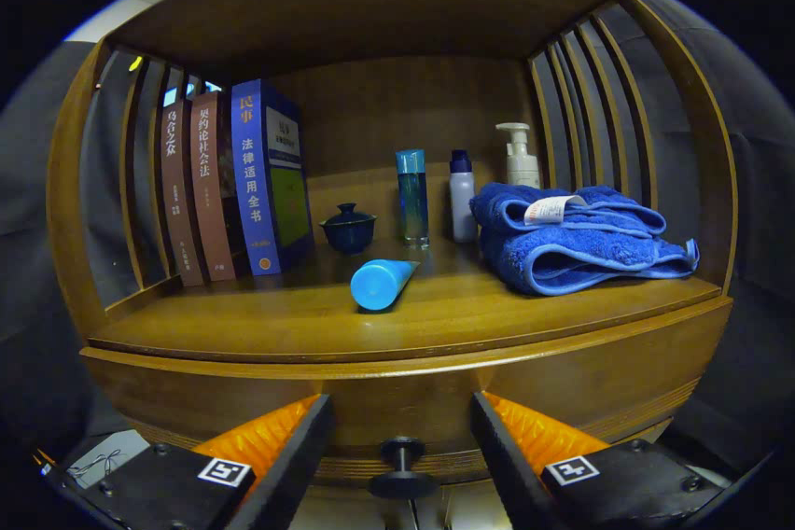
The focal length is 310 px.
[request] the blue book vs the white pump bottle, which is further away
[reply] white pump bottle
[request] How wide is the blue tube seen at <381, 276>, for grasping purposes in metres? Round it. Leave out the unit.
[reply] 0.03
